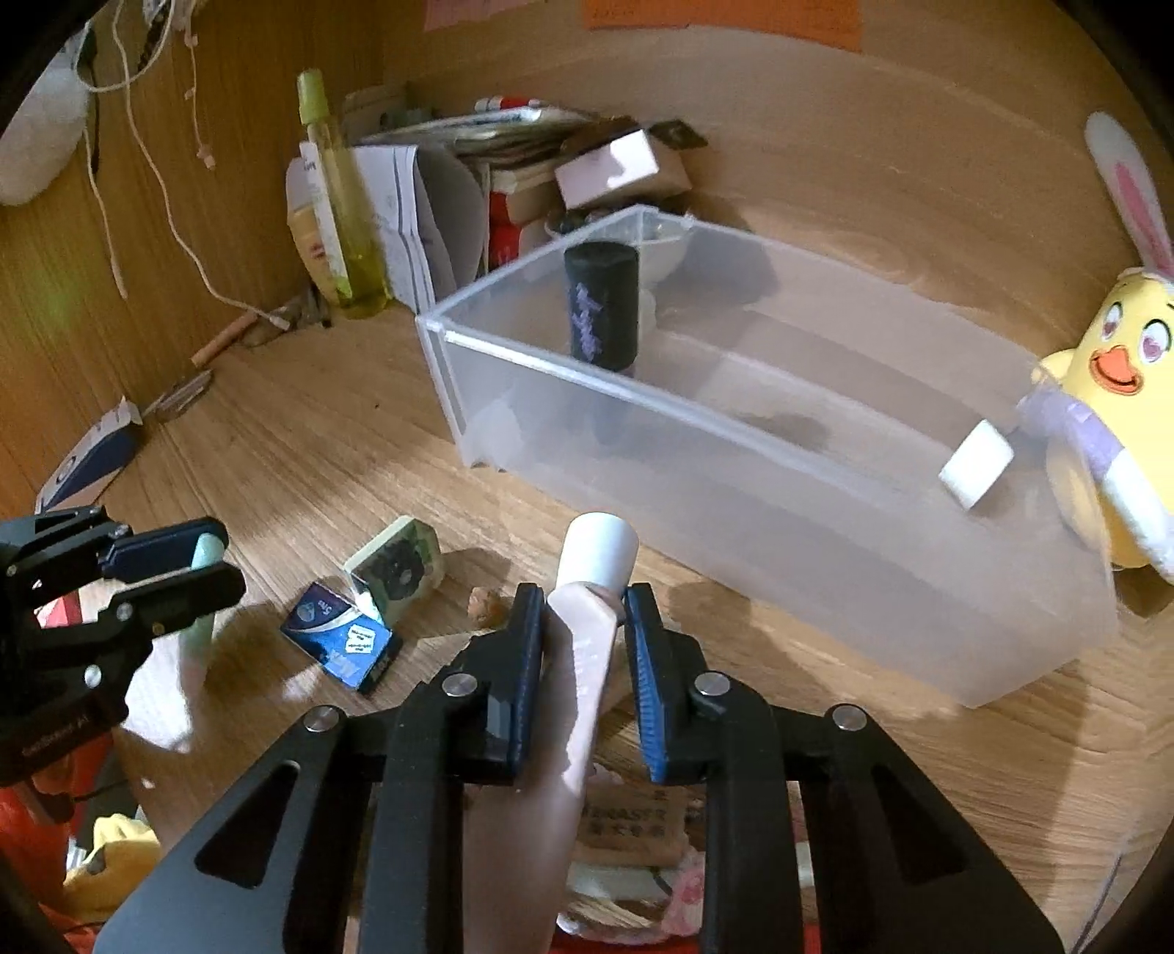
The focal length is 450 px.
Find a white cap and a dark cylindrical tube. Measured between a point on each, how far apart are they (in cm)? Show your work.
White cap: at (601, 544), depth ≈ 12.5 cm
Dark cylindrical tube: at (601, 269), depth ≈ 13.4 cm
Difference across the image ≈ 8.6 cm
Depth difference = 13.4 - 12.5 = 0.9 cm
Distance = sqrt(difference across the image^2 + depth difference^2) = sqrt(8.6^2 + 0.9^2) = 8.6 cm
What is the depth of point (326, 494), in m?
0.202
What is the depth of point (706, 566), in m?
0.159
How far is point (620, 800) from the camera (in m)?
0.101
